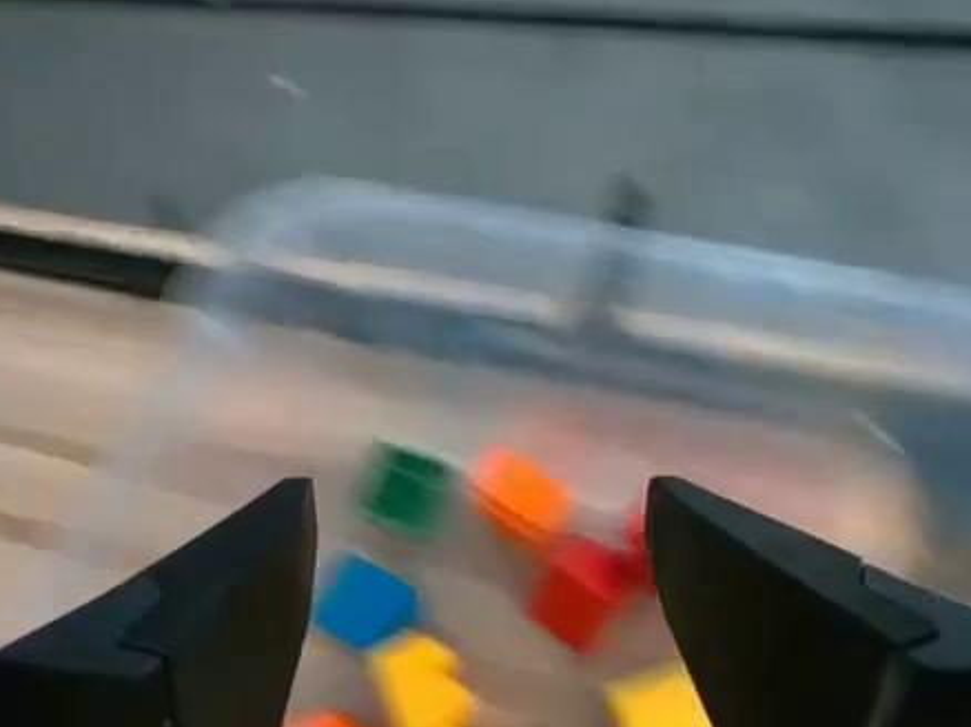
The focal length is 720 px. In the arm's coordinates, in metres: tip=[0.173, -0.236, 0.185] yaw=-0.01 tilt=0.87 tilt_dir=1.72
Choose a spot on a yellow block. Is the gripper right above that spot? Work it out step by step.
Yellow block: at (431, 703)
Going straight down, the gripper lands at: (539, 667)
Offset right in the image ~ -0.037 m
Offset up in the image ~ -0.015 m
Image right, in the arm's axes = (cos(yaw), sin(yaw)) = (cos(-0.01), sin(-0.01)) = (1.000, -0.010)
Image up, in the arm's axes = (-sin(yaw), cos(yaw)) = (0.010, 1.000)
Move = offset right * image right + offset up * image up = -0.037 * (1.000, -0.010) + (-0.015) * (0.010, 1.000) = (-0.037, -0.015) m
Goal = tip + move = (0.173, -0.236) + (-0.037, -0.015) = (0.136, -0.251) m
Length of the move = sqrt((-0.037)**2 + (-0.015)**2) = 0.040 m
Lined up (within 0.02 m)? 0.040 >= 0.02, so no
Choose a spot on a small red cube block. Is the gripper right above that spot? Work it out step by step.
Small red cube block: at (577, 599)
Going straight down, the gripper lands at: (539, 667)
Offset right in the image ~ 0.017 m
Offset up in the image ~ 0.021 m
Image right, in the arm's axes = (cos(yaw), sin(yaw)) = (cos(-0.01), sin(-0.01)) = (1.000, -0.010)
Image up, in the arm's axes = (-sin(yaw), cos(yaw)) = (0.010, 1.000)
Move = offset right * image right + offset up * image up = 0.017 * (1.000, -0.010) + 0.021 * (0.010, 1.000) = (0.017, 0.021) m
Goal = tip + move = (0.173, -0.236) + (0.017, 0.021) = (0.190, -0.215) m
Length of the move = sqrt(0.017**2 + 0.021**2) = 0.027 m
Lined up (within 0.02 m)? 0.027 >= 0.02, so no
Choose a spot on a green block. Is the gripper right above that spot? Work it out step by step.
Green block: at (404, 490)
Going straight down, the gripper lands at: (539, 667)
Offset right in the image ~ -0.050 m
Offset up in the image ~ 0.068 m
Image right, in the arm's axes = (cos(yaw), sin(yaw)) = (cos(-0.01), sin(-0.01)) = (1.000, -0.010)
Image up, in the arm's axes = (-sin(yaw), cos(yaw)) = (0.010, 1.000)
Move = offset right * image right + offset up * image up = -0.050 * (1.000, -0.010) + 0.068 * (0.010, 1.000) = (-0.049, 0.069) m
Goal = tip + move = (0.173, -0.236) + (-0.049, 0.069) = (0.124, -0.167) m
Length of the move = sqrt((-0.049)**2 + 0.069**2) = 0.085 m
Lined up (within 0.02 m)? 0.085 >= 0.02, so no
